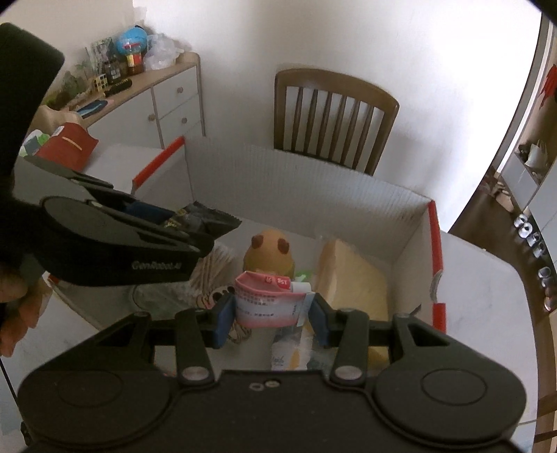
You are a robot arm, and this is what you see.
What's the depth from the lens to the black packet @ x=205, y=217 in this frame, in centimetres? 20.2
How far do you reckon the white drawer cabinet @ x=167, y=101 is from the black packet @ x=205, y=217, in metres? 0.795
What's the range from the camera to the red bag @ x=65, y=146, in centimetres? 35.2
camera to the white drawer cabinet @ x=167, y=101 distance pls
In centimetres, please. 76.6
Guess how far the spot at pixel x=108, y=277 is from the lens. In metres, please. 0.083
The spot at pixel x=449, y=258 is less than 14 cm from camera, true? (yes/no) No
